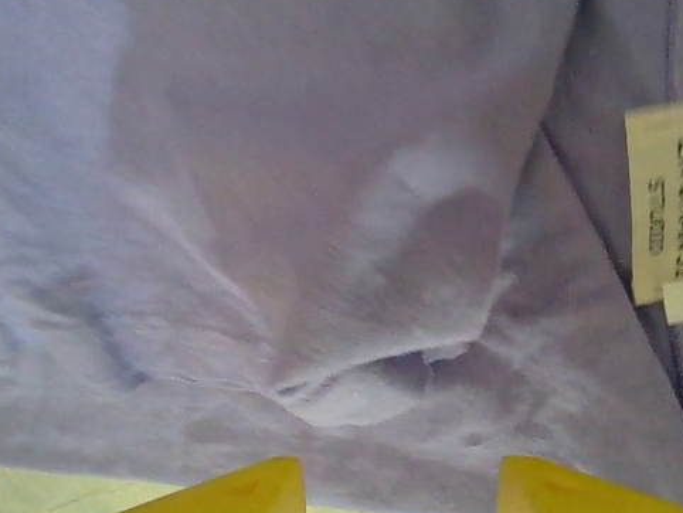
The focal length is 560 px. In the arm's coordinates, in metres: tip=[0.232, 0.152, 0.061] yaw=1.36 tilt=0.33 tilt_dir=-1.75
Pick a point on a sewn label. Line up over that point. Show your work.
Sewn label: at (678, 204)
Going straight down, the gripper lands at: (463, 334)
Offset right in the image ≈ 0.040 m
Offset up in the image ≈ 0.037 m
Image right, in the arm's axes = (cos(yaw), sin(yaw)) = (cos(1.36), sin(1.36)) = (0.209, 0.978)
Image up, in the arm's axes = (-sin(yaw), cos(yaw)) = (-0.978, 0.209)
Move = offset right × image right + offset up × image up = 0.040 × (0.209, 0.978) + 0.037 × (-0.978, 0.209) = (-0.028, 0.047) m
Goal = tip + move = (0.232, 0.152) + (-0.028, 0.047) = (0.204, 0.199) m
Distance to move = √((-0.028)² + 0.047²) = 0.055 m
Lined up already (within 0.02 m)? 0.055 ≥ 0.02, so no
